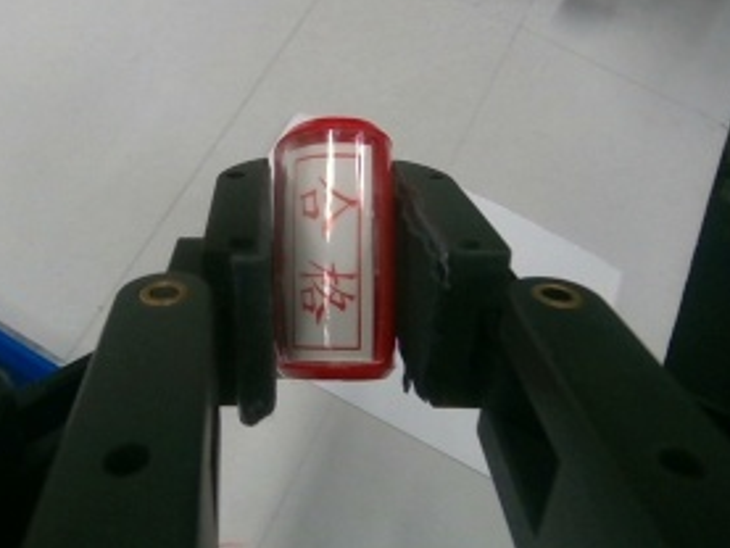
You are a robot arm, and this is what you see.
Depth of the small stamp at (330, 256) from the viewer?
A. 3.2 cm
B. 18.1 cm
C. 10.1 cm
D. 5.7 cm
C

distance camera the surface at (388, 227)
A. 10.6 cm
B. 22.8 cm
A

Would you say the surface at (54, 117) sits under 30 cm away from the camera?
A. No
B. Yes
B

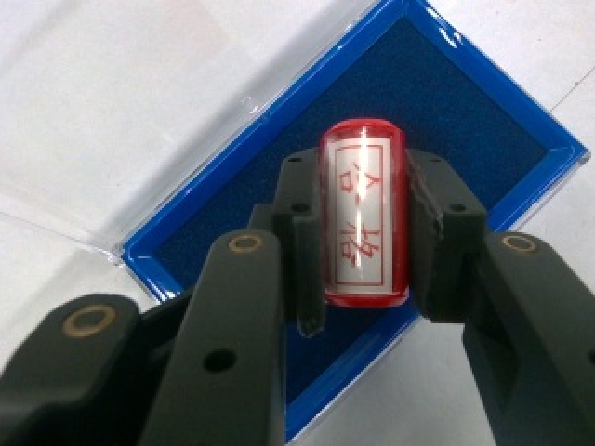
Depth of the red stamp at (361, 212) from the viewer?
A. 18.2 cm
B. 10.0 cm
B

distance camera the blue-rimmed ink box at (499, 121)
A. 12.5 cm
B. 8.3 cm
A

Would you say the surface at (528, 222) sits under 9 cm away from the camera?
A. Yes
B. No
B

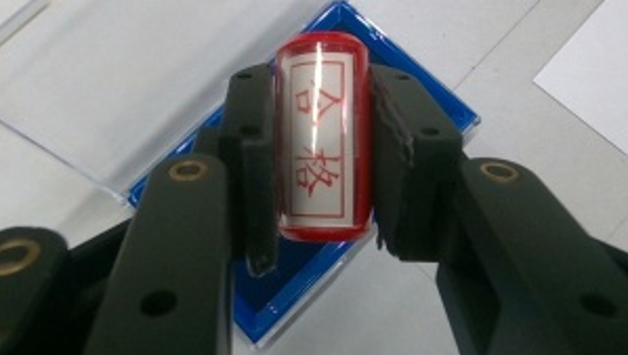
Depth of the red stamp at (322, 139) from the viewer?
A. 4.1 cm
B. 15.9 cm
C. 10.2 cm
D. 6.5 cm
C

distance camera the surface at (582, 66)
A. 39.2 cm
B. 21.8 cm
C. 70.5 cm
B

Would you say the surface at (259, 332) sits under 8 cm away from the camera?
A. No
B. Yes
A

